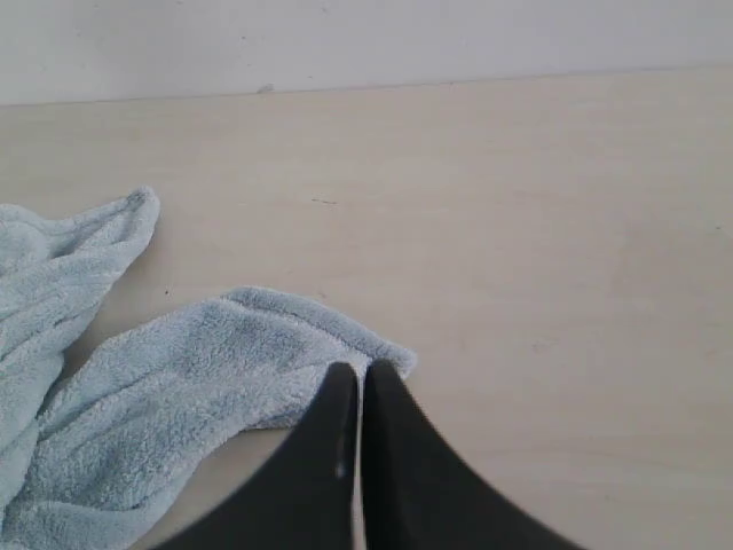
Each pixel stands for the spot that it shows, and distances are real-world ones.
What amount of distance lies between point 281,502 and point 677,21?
64.2 centimetres

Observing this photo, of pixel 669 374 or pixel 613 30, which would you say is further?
pixel 613 30

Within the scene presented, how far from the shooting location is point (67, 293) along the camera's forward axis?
0.367 m

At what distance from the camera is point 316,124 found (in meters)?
0.601

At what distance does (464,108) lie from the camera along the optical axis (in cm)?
59.1

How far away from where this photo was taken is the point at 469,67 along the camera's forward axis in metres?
0.625

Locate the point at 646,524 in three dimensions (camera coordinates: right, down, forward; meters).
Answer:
(0.123, 0.119, 0.248)

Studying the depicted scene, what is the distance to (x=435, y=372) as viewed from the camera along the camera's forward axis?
32.5 centimetres

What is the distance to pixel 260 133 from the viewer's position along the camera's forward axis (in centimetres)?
59.8

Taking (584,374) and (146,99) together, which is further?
(146,99)

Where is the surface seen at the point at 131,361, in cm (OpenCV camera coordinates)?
(-13.3, 6.3, 32.4)

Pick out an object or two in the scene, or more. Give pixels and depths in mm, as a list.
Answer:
- towel (259, 361): 318 mm

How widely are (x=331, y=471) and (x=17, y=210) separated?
526mm

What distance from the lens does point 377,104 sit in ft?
2.043

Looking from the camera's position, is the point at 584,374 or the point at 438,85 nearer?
the point at 584,374

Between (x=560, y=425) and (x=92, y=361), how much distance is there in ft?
0.844

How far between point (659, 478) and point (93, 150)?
58.6cm

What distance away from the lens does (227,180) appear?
527 millimetres
